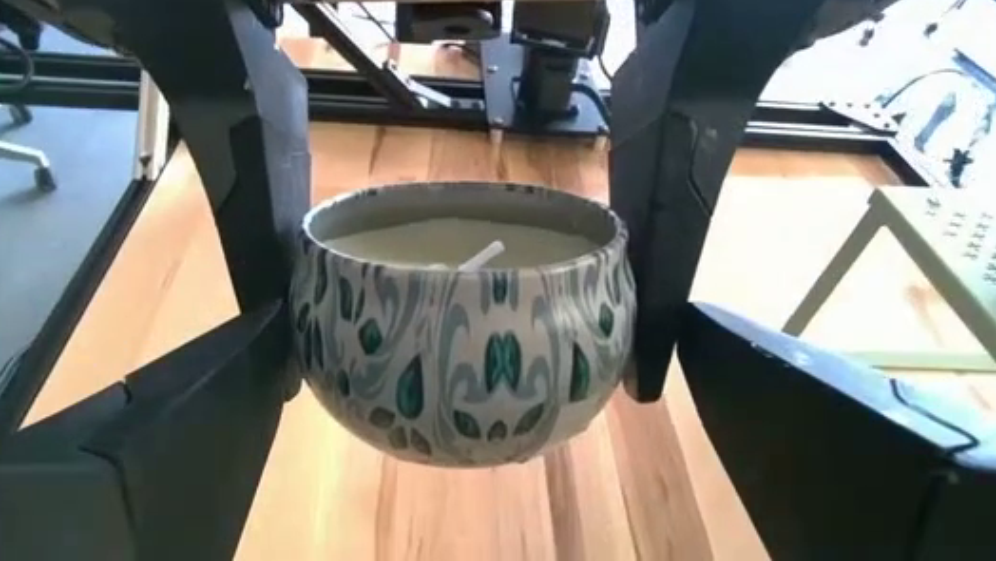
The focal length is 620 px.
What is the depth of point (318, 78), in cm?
62.6
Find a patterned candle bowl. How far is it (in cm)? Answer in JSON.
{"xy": [466, 333], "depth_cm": 8.6}
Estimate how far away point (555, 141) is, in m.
0.609
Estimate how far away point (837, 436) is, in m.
0.071
